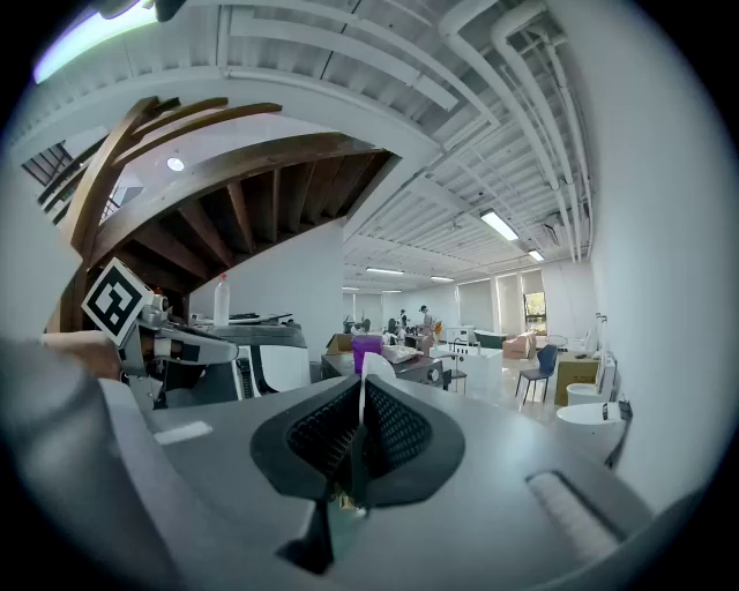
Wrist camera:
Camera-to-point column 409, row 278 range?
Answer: roughly 5.04 m
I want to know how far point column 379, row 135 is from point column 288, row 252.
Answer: roughly 1.51 m
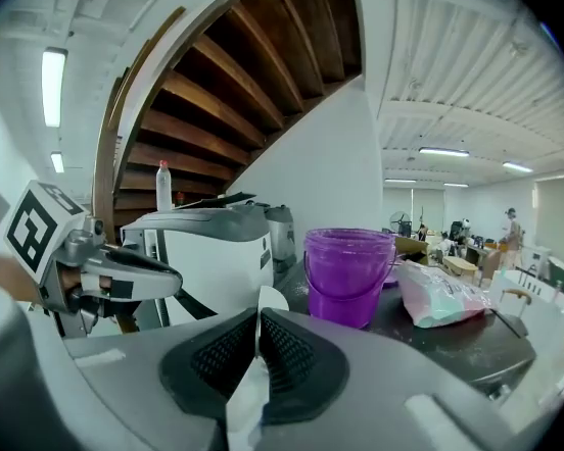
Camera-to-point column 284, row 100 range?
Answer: roughly 1.20 m
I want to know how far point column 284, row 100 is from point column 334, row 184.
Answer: roughly 0.91 m
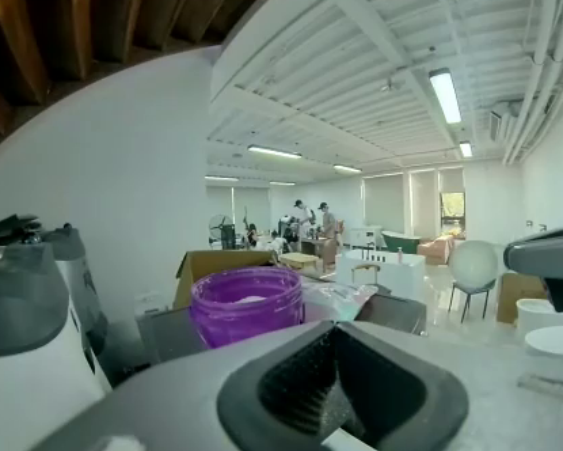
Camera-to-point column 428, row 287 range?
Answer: roughly 2.76 m
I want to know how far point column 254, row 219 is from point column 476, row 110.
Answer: roughly 4.87 m
